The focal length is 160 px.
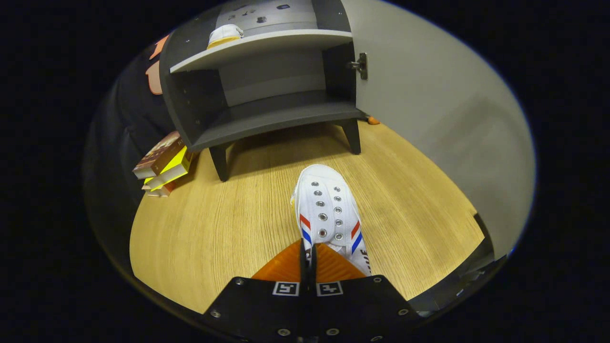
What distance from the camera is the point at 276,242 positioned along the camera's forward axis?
218 millimetres

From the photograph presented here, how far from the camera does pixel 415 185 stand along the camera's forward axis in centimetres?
28.6

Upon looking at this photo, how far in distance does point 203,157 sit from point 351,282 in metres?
0.518

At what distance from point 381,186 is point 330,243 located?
0.202 meters

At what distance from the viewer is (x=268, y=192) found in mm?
293

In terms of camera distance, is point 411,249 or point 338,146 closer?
point 411,249

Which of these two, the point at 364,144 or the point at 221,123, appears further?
the point at 364,144

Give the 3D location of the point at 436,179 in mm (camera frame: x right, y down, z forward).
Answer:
(318, 5, 296)

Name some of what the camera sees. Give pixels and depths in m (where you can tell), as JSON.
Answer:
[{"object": "white lace-less shoe", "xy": [328, 209]}, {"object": "dark grey shoe cabinet", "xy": [267, 119], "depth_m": 0.266}, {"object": "wooden floor", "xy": [214, 228], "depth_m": 0.233}]

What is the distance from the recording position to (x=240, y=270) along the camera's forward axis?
0.179m

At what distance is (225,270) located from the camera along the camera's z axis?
17.5cm

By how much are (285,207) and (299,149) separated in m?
0.189

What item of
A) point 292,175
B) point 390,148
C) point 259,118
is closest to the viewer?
point 259,118

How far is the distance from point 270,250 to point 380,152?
0.358 metres

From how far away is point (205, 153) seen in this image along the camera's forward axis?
1.397 ft

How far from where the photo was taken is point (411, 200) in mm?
258

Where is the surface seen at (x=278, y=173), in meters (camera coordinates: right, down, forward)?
(-0.067, -0.011, 0.331)

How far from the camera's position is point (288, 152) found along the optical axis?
38.4 centimetres
